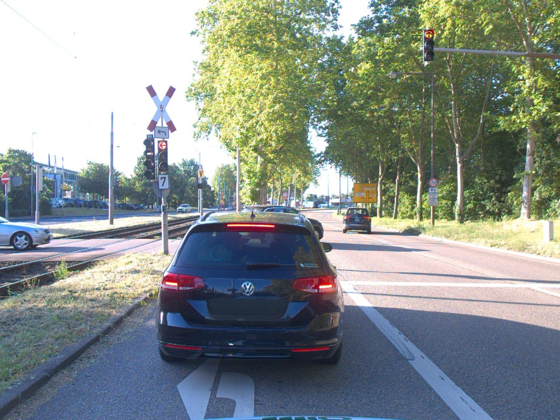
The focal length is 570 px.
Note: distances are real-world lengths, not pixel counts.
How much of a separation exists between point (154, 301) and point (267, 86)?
28139mm

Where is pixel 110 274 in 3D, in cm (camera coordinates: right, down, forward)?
(-343, 124, 1143)

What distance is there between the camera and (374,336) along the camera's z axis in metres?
6.92

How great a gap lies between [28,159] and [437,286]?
234 ft

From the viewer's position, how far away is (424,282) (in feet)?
38.7

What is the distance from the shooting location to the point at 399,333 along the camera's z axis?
23.2 feet

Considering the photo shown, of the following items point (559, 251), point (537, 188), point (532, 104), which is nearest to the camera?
point (559, 251)

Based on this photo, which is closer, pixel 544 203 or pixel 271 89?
pixel 271 89

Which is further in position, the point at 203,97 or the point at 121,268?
the point at 203,97

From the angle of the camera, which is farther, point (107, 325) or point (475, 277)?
point (475, 277)

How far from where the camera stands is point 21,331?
6.32 m

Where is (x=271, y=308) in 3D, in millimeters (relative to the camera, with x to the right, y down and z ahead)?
(-75, 785, 4745)

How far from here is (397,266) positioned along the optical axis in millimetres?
15137

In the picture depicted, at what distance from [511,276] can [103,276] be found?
9.17 metres

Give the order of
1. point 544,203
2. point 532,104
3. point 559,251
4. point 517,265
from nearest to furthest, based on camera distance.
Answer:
point 517,265 → point 559,251 → point 532,104 → point 544,203

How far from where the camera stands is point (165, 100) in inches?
607

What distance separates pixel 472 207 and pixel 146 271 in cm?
4550

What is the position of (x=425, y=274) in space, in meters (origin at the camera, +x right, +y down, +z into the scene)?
(3.41, 1.44, 13.29)

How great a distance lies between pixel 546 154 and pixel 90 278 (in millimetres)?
34642

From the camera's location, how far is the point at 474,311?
8.63 metres

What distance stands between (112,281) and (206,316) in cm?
615

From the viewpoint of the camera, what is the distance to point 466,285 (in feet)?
37.8

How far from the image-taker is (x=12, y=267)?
1485cm
